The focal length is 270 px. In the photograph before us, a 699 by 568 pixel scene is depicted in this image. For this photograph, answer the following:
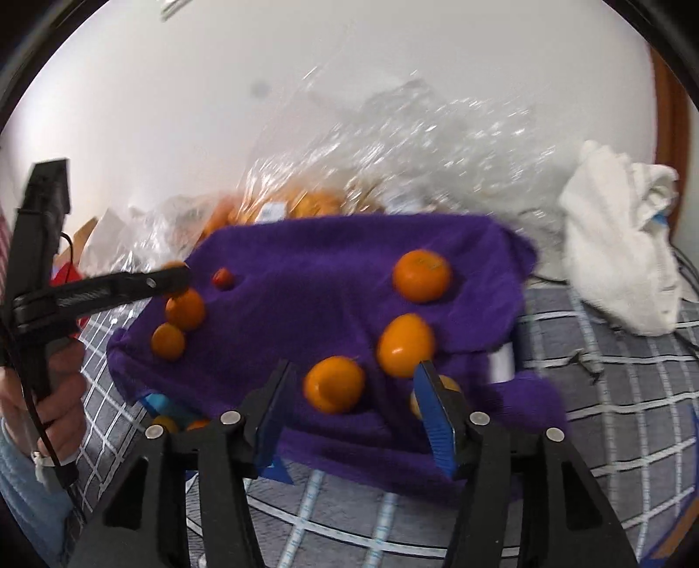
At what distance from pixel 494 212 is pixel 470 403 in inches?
8.73

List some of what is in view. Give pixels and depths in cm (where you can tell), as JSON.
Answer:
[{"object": "towel", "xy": [332, 271], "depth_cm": 24.8}, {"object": "round orange", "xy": [334, 383], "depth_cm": 13.9}, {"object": "oval fruit", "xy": [404, 345], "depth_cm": 14.6}, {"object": "white cloth", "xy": [621, 236]}, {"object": "grey checked bedspread", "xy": [612, 385]}]

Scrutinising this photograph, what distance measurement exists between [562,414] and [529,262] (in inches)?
5.83

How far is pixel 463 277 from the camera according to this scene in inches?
7.85

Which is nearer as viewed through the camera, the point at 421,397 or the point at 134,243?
the point at 421,397

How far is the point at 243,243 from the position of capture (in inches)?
11.70

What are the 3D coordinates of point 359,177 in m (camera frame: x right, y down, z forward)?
(0.006, -0.154, 0.319)

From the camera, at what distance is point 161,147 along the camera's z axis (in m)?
0.396

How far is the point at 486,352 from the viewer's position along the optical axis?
15.1 cm

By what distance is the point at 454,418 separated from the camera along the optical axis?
0.072m

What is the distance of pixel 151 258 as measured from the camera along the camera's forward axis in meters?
0.327

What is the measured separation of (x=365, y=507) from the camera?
0.356 ft

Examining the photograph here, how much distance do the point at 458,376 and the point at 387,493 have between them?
0.077 m

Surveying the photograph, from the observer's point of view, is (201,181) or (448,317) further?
(201,181)

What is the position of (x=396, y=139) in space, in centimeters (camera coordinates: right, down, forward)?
(5.1, -19.6, 29.0)

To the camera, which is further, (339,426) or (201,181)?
(201,181)

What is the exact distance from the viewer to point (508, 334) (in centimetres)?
13.8

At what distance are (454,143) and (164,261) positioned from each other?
420mm
